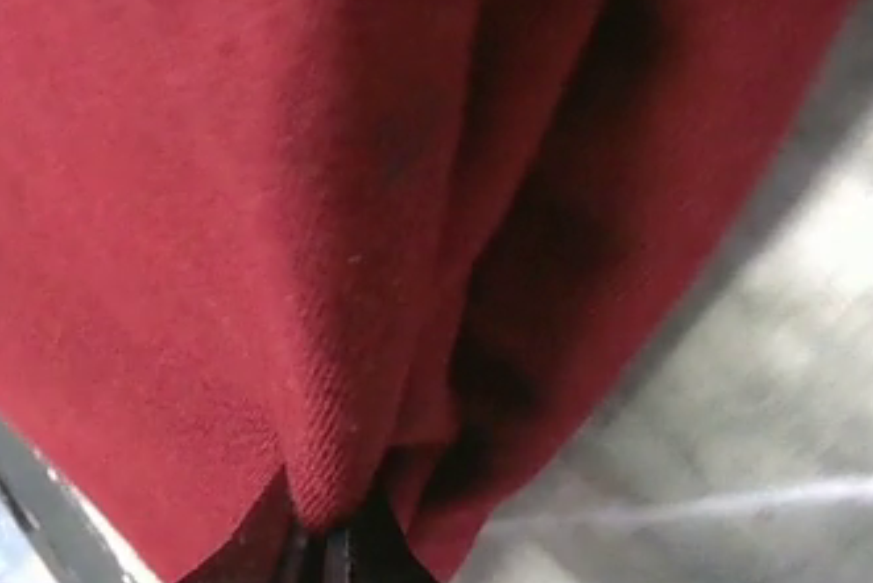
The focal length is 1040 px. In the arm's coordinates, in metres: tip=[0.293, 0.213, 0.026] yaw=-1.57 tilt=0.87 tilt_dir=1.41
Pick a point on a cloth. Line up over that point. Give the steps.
Cloth: pixel (283, 96)
Spot straight below the gripper: (410, 429)
Error right in the image: about 0.009 m, ignoring height (the point only appears left of the landing spot because of the viewpoint)
Error up in the image: about 0.070 m
Image right, in the arm's axes = (cos(yaw), sin(yaw)) = (cos(-1.57), sin(-1.57)) = (0.001, -1.000)
Image up, in the arm's axes = (-sin(yaw), cos(yaw)) = (1.000, 0.001)
Move = error right * image right + error up * image up = 0.009 * (0.001, -1.000) + 0.070 * (1.000, 0.001) = (0.070, -0.009) m
Goal = tip + move = (0.293, 0.213) + (0.070, -0.009) = (0.363, 0.204) m
Length of the move = sqrt(0.070^2 + (-0.009)^2) = 0.071 m
Already lined up (within 0.02 m)? 0.071 >= 0.02, so no
